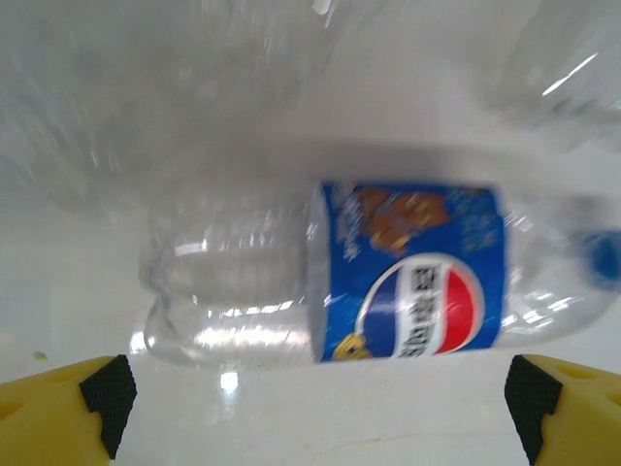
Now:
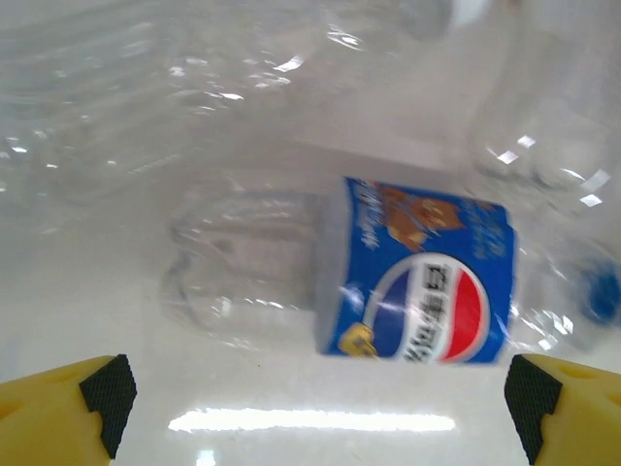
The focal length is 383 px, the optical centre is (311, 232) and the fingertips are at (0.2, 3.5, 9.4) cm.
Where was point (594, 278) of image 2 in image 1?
[594, 243]
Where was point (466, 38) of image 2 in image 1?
out of view
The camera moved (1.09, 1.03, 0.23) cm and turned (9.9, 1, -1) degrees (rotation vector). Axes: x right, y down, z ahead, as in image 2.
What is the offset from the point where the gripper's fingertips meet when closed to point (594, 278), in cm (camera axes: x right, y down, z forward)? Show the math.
Same point in image 1: (594, 243)
Lens distortion: too large to triangulate
Depth ≈ 21.7 cm
Right of the camera ≈ 16.3 cm
Down from the camera ≈ 2.6 cm
Offset = (right, down, depth) - fingertips = (16.3, 2.6, 21.7) - (0.2, 3.5, 9.4) = (16.1, -0.9, 12.3) cm
Between the fingers? no
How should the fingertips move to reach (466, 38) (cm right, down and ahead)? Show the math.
Same point in image 1: out of view, so can't triangulate
Depth ≈ 20.4 cm
Right of the camera ≈ 8.4 cm
Down from the camera ≈ -10.5 cm
Offset = (right, down, depth) - fingertips = (8.4, -10.5, 20.4) - (0.2, 3.5, 9.4) = (8.2, -14.0, 11.0) cm
Between the fingers? no
